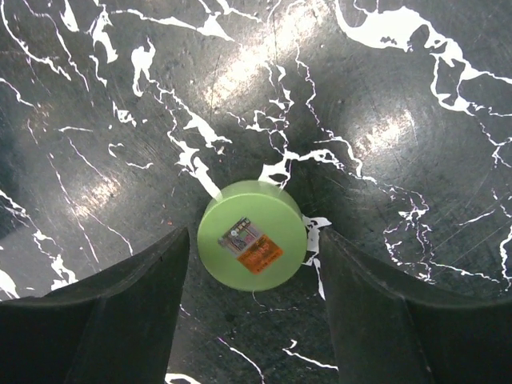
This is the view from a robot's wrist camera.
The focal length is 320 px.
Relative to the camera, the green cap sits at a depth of 13.4 centimeters.
